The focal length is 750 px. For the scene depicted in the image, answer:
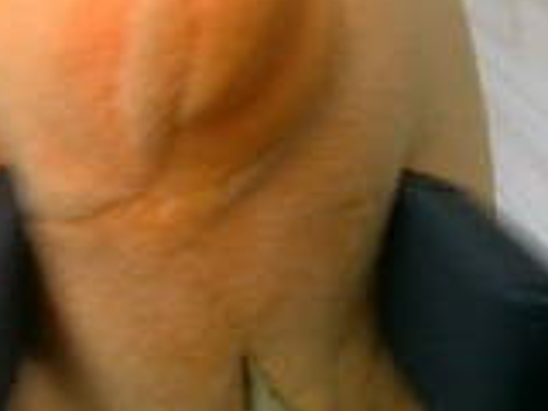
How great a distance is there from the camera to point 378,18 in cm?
8.6

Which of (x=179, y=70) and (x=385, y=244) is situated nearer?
(x=179, y=70)

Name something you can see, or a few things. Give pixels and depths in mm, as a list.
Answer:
- orange plush (179,97): 73 mm

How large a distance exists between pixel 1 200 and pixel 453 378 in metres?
0.05

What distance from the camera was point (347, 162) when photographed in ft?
0.28

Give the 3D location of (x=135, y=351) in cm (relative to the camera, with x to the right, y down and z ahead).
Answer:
(-1.5, 1.6, 8.2)

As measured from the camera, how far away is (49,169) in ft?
0.25

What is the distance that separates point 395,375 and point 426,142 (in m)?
0.03

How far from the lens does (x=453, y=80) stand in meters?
0.11

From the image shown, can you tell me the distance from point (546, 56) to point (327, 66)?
0.607ft

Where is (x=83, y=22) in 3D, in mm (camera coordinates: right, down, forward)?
(-19, -18, 71)

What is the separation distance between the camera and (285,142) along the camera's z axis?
81 millimetres

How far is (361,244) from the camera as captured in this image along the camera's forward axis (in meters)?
0.09

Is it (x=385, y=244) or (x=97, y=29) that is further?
(x=385, y=244)

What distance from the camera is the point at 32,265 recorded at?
0.08 meters

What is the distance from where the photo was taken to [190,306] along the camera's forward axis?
8.1cm

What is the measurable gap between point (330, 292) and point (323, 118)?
0.066 feet
